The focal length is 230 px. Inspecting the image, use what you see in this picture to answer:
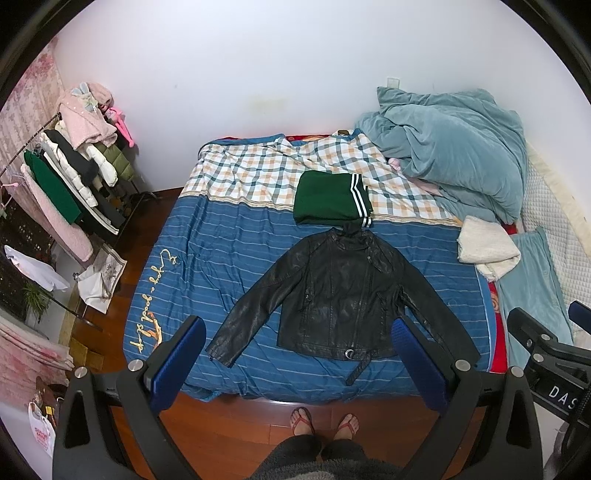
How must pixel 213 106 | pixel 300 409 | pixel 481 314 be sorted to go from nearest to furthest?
pixel 481 314 < pixel 300 409 < pixel 213 106

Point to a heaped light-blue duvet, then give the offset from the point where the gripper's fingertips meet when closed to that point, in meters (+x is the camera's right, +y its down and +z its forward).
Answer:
(454, 148), offset (0.559, -0.392, 0.472)

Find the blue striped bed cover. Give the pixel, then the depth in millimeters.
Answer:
(207, 259), 719 millimeters

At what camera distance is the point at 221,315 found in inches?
23.48

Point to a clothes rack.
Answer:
[67,177]

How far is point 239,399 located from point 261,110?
1.405m

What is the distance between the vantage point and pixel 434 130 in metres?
0.637

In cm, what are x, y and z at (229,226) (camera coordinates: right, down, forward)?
(-24.8, -8.2, 79.7)

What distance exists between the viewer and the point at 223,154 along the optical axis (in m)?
1.081

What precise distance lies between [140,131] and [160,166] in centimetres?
32.1

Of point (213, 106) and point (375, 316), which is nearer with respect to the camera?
point (375, 316)

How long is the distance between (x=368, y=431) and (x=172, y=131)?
1.868 metres

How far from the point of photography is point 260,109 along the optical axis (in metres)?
1.049

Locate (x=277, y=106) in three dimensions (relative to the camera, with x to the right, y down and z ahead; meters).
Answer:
(-0.111, -0.759, 1.038)

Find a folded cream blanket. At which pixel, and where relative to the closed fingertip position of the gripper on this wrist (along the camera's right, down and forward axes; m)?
(488, 251), offset (0.658, -0.024, 0.446)

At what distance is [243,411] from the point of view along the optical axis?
730 millimetres

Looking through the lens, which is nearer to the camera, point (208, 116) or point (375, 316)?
point (375, 316)

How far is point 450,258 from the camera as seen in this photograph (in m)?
0.647

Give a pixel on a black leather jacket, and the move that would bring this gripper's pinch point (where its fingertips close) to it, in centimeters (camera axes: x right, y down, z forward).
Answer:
(332, 292), offset (9.7, 8.7, 48.5)

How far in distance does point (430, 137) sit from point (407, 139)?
13.7cm

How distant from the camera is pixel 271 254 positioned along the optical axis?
710mm

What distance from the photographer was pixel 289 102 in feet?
3.334
